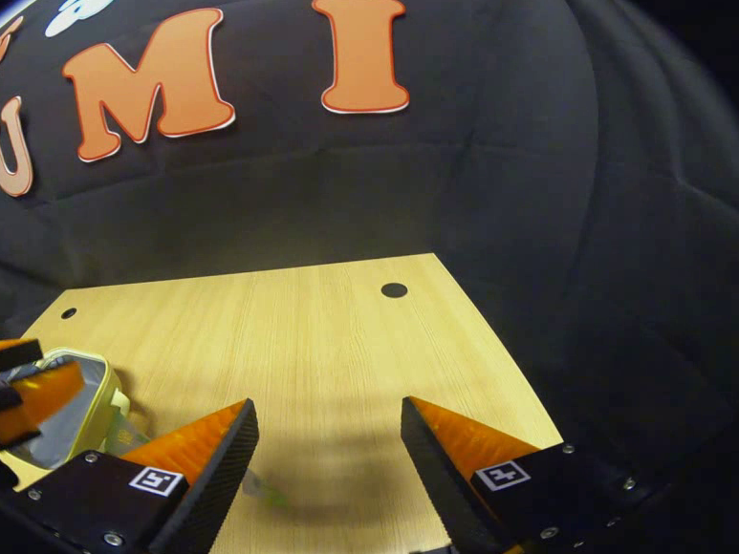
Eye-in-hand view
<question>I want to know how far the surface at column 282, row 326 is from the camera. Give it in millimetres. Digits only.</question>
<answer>518</answer>
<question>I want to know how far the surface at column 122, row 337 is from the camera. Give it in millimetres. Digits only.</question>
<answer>464</answer>
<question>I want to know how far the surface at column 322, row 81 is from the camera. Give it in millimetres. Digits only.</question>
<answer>433</answer>
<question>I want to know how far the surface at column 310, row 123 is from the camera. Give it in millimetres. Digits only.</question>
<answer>485</answer>
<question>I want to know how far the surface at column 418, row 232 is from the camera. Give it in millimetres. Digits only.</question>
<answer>696</answer>
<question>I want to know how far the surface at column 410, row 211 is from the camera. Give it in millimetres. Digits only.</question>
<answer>655</answer>
